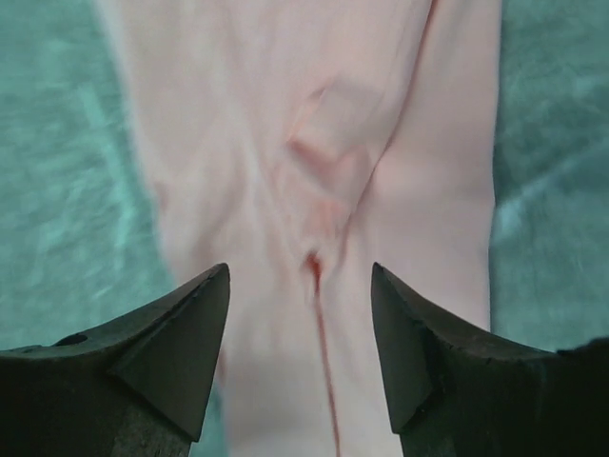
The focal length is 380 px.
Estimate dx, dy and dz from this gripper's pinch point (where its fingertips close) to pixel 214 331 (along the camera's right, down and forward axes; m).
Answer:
(-0.028, 0.017, -0.023)

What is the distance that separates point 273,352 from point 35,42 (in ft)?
0.925

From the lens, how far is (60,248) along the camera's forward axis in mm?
336

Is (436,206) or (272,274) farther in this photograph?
(272,274)

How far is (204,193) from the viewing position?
254 millimetres

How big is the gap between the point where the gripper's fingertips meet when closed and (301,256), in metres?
0.094

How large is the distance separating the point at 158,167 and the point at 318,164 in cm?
12.0

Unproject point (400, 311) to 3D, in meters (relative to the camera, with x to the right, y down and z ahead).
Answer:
(0.023, 0.022, 0.097)

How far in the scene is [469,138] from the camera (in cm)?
18.3

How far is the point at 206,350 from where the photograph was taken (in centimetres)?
11.8

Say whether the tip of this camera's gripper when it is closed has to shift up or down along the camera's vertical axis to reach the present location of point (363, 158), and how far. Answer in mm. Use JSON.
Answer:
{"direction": "up", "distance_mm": 56}

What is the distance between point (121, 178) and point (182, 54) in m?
0.108

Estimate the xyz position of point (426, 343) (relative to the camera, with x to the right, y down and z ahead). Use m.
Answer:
(0.023, 0.024, 0.075)

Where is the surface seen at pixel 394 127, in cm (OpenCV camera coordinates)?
(4.3, -5.2, 19.4)

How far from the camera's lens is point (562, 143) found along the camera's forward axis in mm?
169

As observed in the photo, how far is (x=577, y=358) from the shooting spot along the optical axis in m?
0.037

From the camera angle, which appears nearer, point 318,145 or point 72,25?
point 318,145

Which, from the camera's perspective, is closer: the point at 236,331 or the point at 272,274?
the point at 272,274

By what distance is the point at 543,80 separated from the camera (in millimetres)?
164

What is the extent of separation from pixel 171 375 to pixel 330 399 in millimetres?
215

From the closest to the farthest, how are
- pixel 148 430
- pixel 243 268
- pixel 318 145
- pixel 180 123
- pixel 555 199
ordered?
pixel 148 430 < pixel 555 199 < pixel 318 145 < pixel 180 123 < pixel 243 268

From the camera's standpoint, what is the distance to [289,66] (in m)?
0.203

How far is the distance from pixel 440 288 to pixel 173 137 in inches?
7.63

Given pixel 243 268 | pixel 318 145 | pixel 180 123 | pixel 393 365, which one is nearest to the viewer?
pixel 393 365

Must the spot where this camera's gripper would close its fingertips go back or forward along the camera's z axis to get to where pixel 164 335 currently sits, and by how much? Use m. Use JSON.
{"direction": "back", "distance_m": 0.065}

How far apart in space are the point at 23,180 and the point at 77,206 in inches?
2.49

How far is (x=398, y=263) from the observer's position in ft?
0.720
